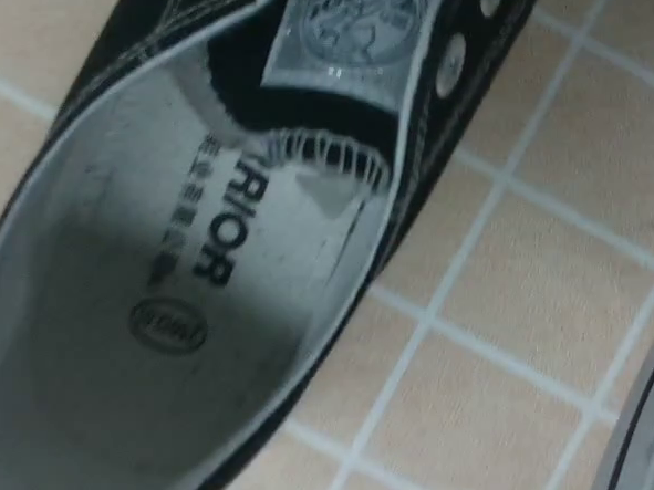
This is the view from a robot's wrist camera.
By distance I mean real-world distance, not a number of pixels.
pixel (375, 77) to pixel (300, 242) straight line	2.8 inches
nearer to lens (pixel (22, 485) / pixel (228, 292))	Pixel (22, 485)
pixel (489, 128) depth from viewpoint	9.7 inches
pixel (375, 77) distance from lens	6.5 inches
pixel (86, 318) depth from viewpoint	8.5 inches
